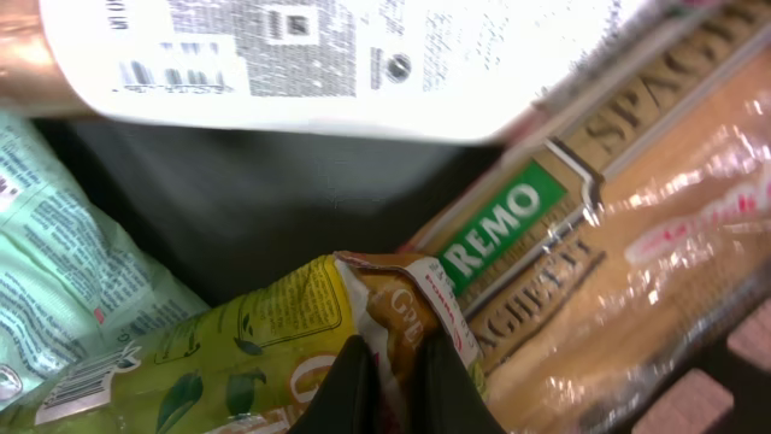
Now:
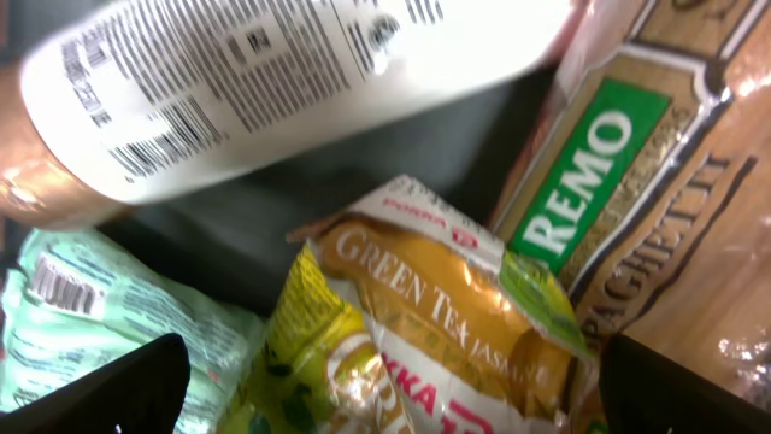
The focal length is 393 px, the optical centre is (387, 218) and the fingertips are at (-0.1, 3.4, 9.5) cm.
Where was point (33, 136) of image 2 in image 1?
[32, 9]
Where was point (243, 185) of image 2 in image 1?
[204, 138]
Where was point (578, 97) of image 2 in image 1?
[510, 167]
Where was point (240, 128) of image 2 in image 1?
[245, 88]
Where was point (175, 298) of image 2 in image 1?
[96, 225]
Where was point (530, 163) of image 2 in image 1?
[461, 202]
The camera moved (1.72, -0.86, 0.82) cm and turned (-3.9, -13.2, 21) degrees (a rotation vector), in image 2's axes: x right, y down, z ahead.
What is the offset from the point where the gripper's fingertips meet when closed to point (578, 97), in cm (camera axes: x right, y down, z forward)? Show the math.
Match in image 1: (510, 167)
Lens distortion: small
Without the rotation = (510, 167) rotated by (3.9, 13.2, -21) degrees = (584, 70)
Disparity in y = 70 - 97 = -27 px
Pixels from centre = 70 - 218 = -148 px
Depth = (focal length * move down - pixels from centre * move ahead) / disparity = (393 * (-0.86) - (-148) * 0.82) / (-27) = (-337.98 - (-121.36)) / (-27) = -216.62 / (-27) = 8.0 cm
Right of the camera = (x - centre x) * depth / focal length = (578 - 387) * 8.0 / 393 = 3.9 cm
Down from the camera = (y - centre y) * depth / focal length = (97 - 218) * 8.0 / 393 = -2.5 cm
From the fingertips = (right, down, depth) - fingertips = (3.9, -2.5, 8.0) - (-0.1, 3.4, 9.5) = (4.0, -5.9, -1.5) cm
Would the fingertips close on that exact spot? no
